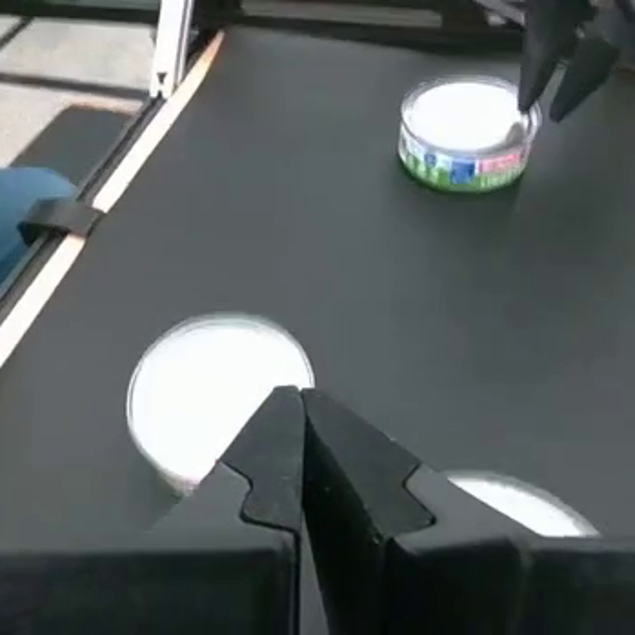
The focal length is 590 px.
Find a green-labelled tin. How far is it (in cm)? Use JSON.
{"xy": [468, 133], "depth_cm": 36.5}
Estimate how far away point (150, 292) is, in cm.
35.6
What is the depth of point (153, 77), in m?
0.491
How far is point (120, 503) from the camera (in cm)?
27.6
